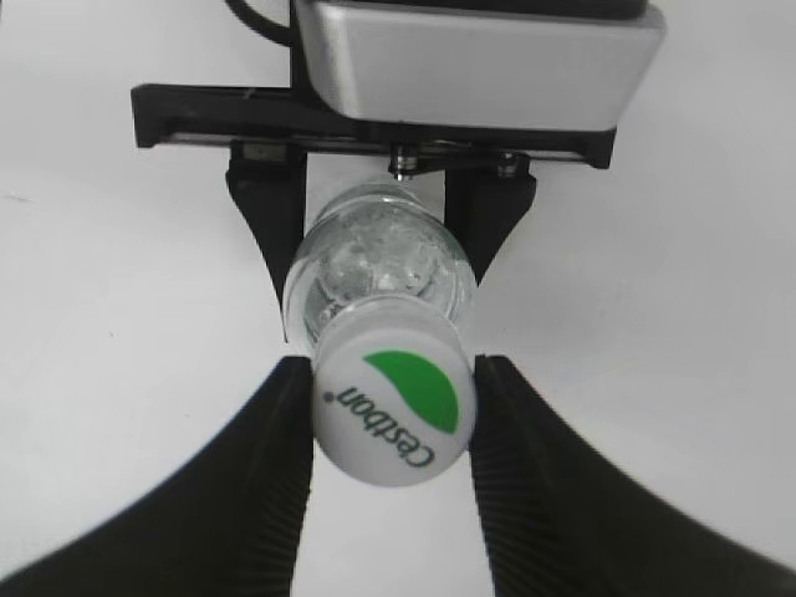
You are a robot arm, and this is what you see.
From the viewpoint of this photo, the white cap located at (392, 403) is 4in away.
